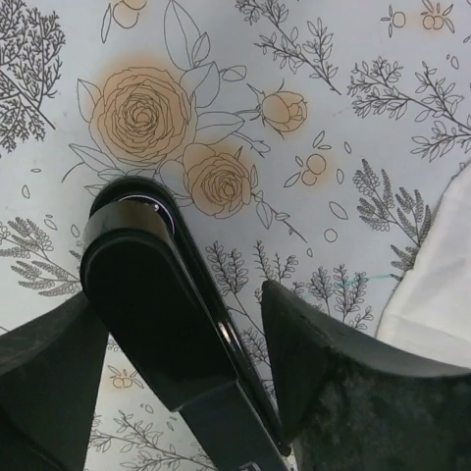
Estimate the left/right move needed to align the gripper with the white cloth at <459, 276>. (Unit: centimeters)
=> Right 12.5 centimeters
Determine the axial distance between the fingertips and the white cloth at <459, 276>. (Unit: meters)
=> 0.017 meters
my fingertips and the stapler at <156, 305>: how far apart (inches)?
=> 1.7 inches
